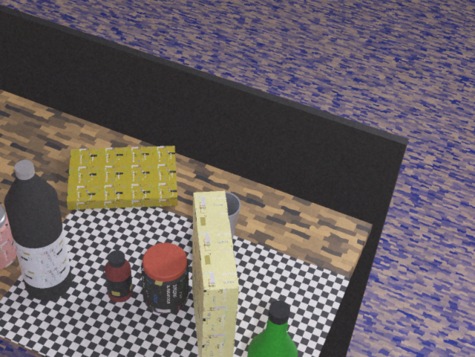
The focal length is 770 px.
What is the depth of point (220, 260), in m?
1.180
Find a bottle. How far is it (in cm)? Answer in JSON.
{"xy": [118, 277], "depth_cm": 138.4}
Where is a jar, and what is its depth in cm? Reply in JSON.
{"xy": [165, 278], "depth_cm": 134.6}
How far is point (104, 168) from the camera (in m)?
1.642
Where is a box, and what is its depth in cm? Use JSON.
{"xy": [214, 276], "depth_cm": 115.9}
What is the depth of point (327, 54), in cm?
356.4
